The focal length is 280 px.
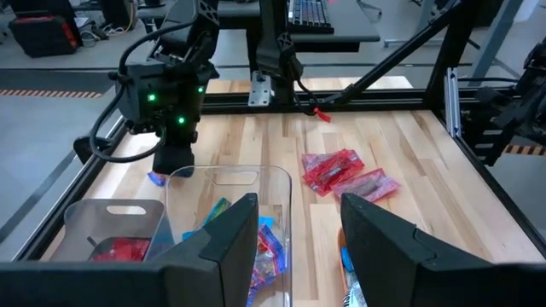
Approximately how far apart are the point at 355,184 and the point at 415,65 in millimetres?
2726

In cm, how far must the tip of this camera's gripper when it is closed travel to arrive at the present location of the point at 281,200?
36.7

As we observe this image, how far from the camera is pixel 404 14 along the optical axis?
381.5cm

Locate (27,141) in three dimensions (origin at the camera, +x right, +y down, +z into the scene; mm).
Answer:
(-1877, -113, 2073)

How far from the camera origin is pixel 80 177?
503 mm

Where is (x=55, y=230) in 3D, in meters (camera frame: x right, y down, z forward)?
(-0.346, 0.118, 0.431)

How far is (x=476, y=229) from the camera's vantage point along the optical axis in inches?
16.36

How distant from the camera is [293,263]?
387mm

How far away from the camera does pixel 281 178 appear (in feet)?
1.659

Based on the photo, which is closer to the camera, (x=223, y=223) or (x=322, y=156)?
(x=223, y=223)

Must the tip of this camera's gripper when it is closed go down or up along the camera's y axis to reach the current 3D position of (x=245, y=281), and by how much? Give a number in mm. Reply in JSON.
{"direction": "down", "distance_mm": 18}

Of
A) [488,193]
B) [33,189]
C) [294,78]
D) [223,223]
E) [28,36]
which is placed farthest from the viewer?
[28,36]

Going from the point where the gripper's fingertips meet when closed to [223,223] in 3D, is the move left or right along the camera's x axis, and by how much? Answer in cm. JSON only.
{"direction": "left", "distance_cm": 2.5}

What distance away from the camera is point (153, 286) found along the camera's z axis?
3.6cm

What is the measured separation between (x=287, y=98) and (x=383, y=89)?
0.834 feet

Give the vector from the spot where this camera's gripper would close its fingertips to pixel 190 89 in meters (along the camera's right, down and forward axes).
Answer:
(-0.134, -0.117, 0.293)

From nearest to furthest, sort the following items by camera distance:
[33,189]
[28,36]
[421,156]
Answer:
[421,156] → [33,189] → [28,36]

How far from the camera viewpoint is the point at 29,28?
3.117 m

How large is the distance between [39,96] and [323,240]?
3244 millimetres

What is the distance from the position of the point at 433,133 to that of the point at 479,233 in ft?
0.819

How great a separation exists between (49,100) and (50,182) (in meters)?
1.234

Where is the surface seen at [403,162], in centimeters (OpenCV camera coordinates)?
(24.6, 1.2, 53.2)

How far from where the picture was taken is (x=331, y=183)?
1.610ft

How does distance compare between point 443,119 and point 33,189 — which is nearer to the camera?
point 443,119

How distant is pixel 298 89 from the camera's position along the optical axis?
0.736 metres

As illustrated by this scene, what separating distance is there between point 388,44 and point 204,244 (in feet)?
11.501

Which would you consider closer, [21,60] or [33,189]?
[33,189]
